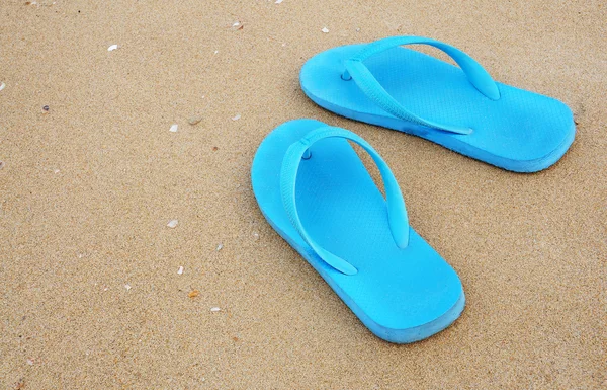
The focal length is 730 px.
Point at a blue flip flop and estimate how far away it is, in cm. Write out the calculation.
Position in the image: (441, 101)
Opposite edges: (306, 63), (573, 140)
Apparent size = √((573 − 306)² + (140 − 63)²) = 278 px
Physical size ≈ 24.9 cm
Distance = focal length × physical size / apparent size = 730 × 24.9 / 278 = 65.4 cm
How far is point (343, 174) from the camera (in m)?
0.61
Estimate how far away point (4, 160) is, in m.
0.66
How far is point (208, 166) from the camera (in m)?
0.65
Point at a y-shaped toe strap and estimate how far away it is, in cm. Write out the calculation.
Position in the image: (391, 101)
Opposite edges: (346, 71), (498, 89)
Apparent size = √((498 − 346)² + (89 − 71)²) = 153 px
Physical size ≈ 13.3 cm
Distance = focal length × physical size / apparent size = 730 × 13.3 / 153 = 63.5 cm
